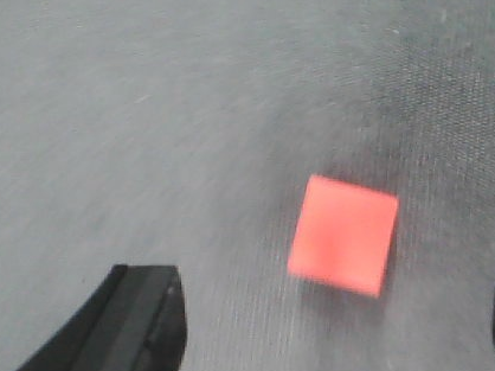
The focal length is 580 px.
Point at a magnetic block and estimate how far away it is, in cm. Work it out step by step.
Pixel: (345, 231)
Edges: (331, 284), (357, 186)
Apparent size = √((357 − 331)² + (284 − 186)²) = 101 px
Physical size ≈ 3.9 cm
Distance = focal length × physical size ÷ apparent size = 580 × 3.9 ÷ 101 = 22.4 cm
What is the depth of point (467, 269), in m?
0.25
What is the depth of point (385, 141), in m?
0.26
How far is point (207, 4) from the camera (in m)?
0.28
